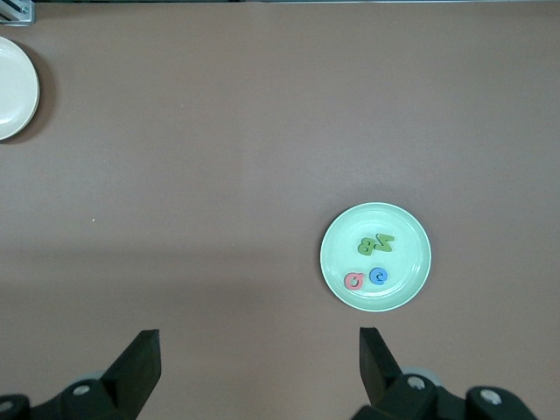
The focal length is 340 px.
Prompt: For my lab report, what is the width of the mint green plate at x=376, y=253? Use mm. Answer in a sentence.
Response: I'd say 200 millimeters.

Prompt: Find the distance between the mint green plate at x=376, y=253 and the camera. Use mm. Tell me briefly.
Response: 630 millimeters, roughly.

